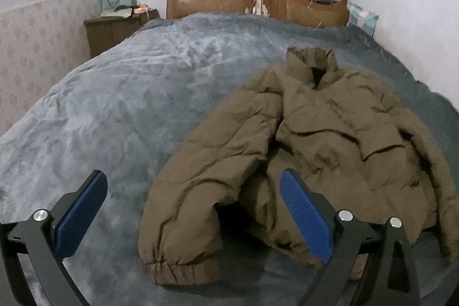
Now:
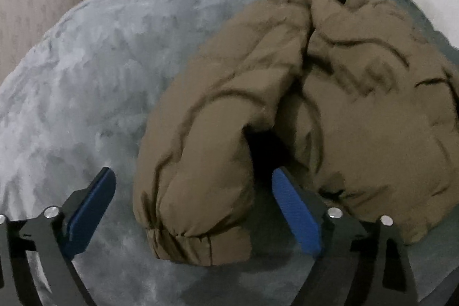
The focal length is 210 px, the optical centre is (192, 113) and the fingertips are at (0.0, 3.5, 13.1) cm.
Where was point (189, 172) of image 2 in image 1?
[181, 227]
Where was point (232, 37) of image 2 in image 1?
[217, 125]
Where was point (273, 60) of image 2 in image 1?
[246, 148]
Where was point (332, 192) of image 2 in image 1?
[284, 243]
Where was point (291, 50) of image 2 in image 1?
[261, 139]
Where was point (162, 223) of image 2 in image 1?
[163, 258]
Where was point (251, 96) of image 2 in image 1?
[223, 182]
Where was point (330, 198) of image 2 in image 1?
[283, 248]
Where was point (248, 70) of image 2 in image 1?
[226, 158]
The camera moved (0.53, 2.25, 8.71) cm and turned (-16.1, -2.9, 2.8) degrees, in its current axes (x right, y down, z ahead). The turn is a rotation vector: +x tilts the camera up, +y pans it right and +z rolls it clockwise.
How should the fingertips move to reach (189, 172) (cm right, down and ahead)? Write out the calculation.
In image 1: (181, 227)
Lens distortion: too large to triangulate
Depth by eye: about 13.5 cm
Right of the camera = (x - centre x) * depth / focal length = (189 - 192) * 13.5 / 210 = -0.2 cm
Down from the camera = (y - centre y) * depth / focal length = (172 - 113) * 13.5 / 210 = 3.8 cm
From the fingertips = (right, down, depth) - fingertips = (-0.2, 3.8, 13.5) - (0.0, 3.5, 13.1) = (-0.2, 0.3, 0.4) cm
If I closed now, would that point be between the fingertips? yes
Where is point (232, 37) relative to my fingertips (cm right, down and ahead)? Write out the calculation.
In image 1: (217, 125)
Lens distortion: too large to triangulate
Depth by eye: about 23.6 cm
Right of the camera: about 4.8 cm
Down from the camera: about -9.1 cm
From the fingertips = (right, down, depth) - fingertips = (4.8, -9.1, 23.6) - (0.0, 3.5, 13.1) = (4.8, -12.6, 10.5) cm
If I closed now, would that point be between the fingertips? no
